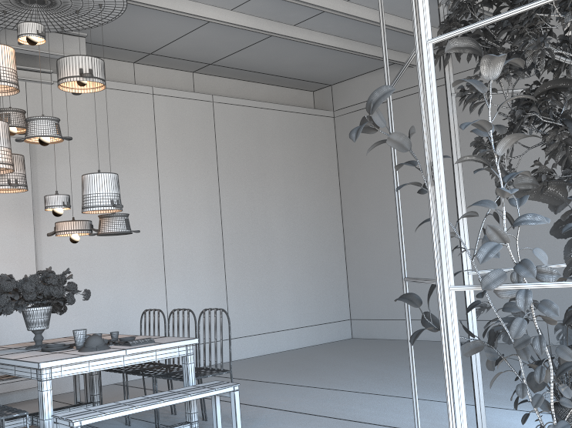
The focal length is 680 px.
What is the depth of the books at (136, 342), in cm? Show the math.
Edges: (113, 343), (154, 342)
Physical size ≈ 31.0 cm
Apparent size = sqrt((154 - 113)^2 + (343 - 342)^2) = 41 px
Depth = focal length * physical size / apparent size = 680 * 31.0 / 41 = 514.1 cm
